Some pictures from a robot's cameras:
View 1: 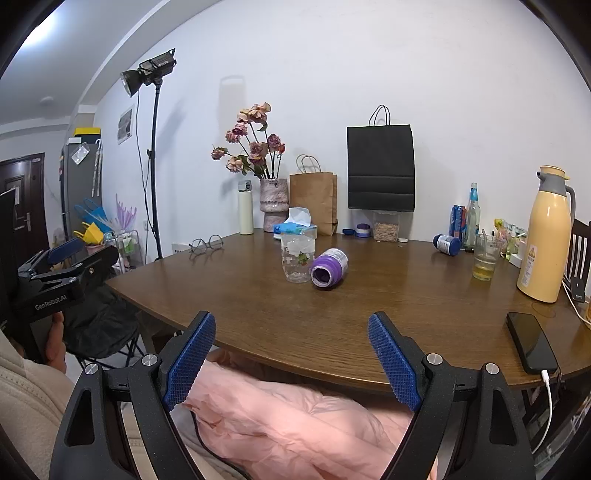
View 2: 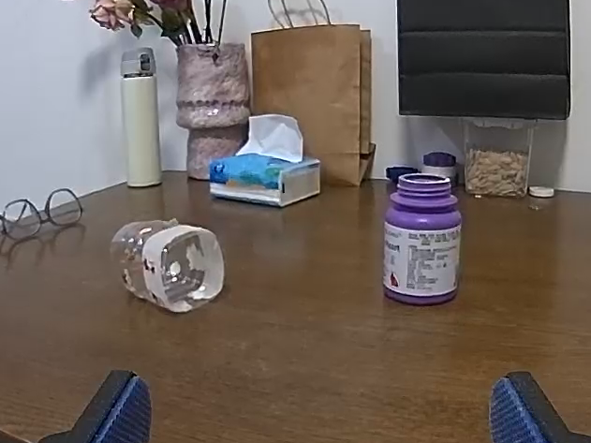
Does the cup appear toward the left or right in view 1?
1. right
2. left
1
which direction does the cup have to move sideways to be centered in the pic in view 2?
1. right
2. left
1
